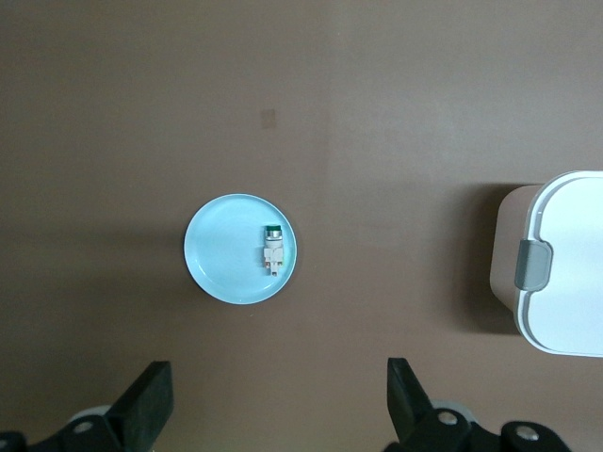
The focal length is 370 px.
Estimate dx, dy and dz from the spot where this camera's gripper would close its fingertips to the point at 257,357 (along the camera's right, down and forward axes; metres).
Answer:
(-0.073, 0.163, 0.482)

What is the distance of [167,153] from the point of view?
0.595 metres

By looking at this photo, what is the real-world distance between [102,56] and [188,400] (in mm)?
604

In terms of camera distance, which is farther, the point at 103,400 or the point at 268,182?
the point at 103,400

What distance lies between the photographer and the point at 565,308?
461 mm

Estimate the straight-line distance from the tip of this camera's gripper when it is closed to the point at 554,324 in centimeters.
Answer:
45.1

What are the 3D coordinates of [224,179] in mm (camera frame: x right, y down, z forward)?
(-131, -83, 599)

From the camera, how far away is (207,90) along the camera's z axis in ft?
1.898

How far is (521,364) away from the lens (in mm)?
638

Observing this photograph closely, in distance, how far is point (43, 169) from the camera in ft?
1.975

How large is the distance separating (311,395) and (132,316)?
0.347 metres

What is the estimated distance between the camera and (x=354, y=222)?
1.991 ft

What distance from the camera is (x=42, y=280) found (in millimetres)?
631

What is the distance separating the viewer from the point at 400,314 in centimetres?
62.9

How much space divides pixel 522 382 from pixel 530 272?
0.305m

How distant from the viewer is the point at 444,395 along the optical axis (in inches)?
25.58

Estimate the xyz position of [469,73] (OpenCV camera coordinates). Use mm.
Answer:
(258, -245, 567)

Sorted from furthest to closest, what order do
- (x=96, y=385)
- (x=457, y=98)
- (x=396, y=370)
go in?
(x=96, y=385) > (x=457, y=98) > (x=396, y=370)

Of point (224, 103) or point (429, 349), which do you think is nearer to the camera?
point (224, 103)

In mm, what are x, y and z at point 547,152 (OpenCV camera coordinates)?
(392, -126, 583)

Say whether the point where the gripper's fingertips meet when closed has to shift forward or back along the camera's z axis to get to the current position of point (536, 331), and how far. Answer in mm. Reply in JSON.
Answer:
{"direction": "forward", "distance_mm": 302}

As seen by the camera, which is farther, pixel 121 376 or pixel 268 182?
pixel 121 376

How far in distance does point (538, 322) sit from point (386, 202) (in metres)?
0.269

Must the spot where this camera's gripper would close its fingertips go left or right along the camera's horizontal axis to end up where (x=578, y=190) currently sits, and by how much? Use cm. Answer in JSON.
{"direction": "right", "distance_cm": 34.3}

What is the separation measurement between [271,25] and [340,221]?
0.325 meters

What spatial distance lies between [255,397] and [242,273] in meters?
0.234

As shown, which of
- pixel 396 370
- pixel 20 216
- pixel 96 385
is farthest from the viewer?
pixel 96 385
